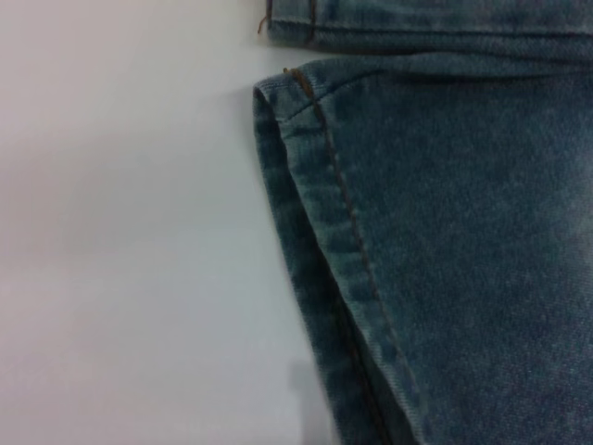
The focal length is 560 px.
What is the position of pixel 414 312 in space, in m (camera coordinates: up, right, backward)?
(-0.032, 0.045, -0.205)

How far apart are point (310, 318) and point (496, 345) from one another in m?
0.066

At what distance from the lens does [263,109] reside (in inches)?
8.56

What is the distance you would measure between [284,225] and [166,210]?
0.047m

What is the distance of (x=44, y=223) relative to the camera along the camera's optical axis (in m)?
0.224

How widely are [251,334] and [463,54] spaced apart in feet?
0.425

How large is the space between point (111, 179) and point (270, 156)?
64 millimetres

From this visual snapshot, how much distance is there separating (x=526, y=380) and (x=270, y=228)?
0.346 ft

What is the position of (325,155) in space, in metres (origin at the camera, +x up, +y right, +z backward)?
(0.027, 0.013, -0.214)

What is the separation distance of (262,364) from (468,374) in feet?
0.241

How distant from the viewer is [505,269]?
0.669 feet

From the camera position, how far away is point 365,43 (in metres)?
0.218

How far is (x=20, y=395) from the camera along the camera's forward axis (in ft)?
0.711

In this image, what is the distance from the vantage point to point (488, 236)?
0.207m

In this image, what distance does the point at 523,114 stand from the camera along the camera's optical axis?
8.28 inches

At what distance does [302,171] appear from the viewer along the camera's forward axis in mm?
214

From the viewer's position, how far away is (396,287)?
0.207 metres

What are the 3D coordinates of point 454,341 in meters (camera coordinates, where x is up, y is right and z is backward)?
(-0.041, 0.058, -0.202)
